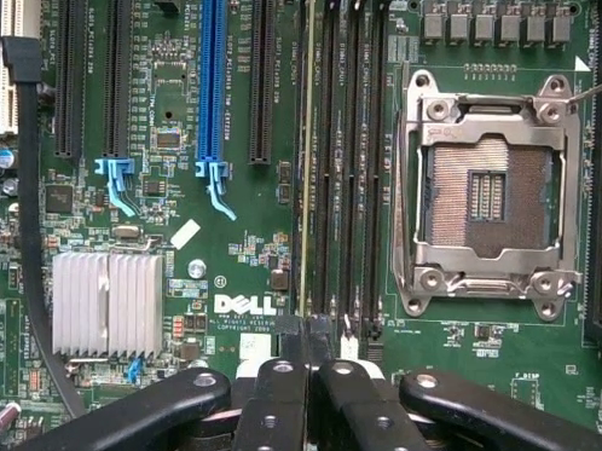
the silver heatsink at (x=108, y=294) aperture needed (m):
0.044
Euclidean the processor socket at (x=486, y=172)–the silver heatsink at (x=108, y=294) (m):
0.165
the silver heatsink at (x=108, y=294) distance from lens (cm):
19.8
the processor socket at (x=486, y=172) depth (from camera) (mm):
197
